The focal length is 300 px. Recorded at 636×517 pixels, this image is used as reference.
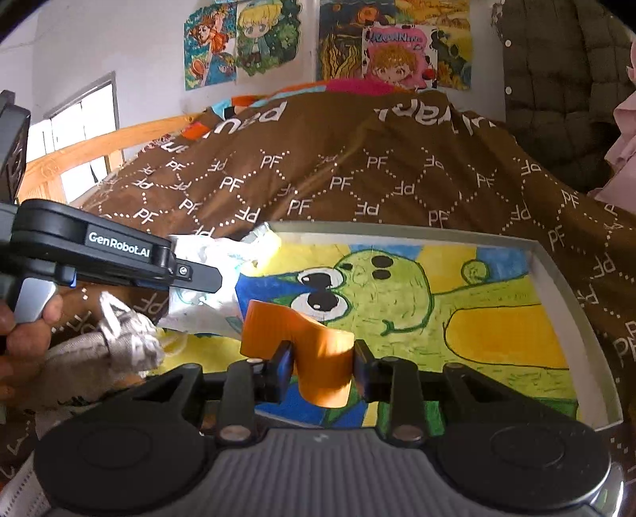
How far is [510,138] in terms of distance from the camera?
363mm

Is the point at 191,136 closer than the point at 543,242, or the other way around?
the point at 543,242

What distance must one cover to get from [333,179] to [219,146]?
26.2cm

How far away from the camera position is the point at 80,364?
0.126m

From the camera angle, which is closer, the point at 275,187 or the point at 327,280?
the point at 327,280

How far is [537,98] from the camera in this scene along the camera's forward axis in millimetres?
443

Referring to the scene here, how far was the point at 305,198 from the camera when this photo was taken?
415mm

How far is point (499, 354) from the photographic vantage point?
8.07 inches

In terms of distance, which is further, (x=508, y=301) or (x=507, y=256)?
(x=507, y=256)

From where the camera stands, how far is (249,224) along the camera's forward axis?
40.6 cm

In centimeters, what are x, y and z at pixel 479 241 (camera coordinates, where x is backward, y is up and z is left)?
(-31.1, 4.1, -18.5)

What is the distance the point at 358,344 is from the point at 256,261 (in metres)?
0.239

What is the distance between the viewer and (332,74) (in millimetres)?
824

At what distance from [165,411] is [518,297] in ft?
1.021

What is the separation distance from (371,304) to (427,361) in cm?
8.2

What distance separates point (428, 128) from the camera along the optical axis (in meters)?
0.441

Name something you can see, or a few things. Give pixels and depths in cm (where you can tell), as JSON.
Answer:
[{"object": "white cloth", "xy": [207, 302]}, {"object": "wooden bed rail", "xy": [80, 155]}, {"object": "folded orange cloth", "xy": [301, 334], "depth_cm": 13.0}]

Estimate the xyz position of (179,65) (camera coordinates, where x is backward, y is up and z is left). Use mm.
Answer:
(-880, 869, 592)
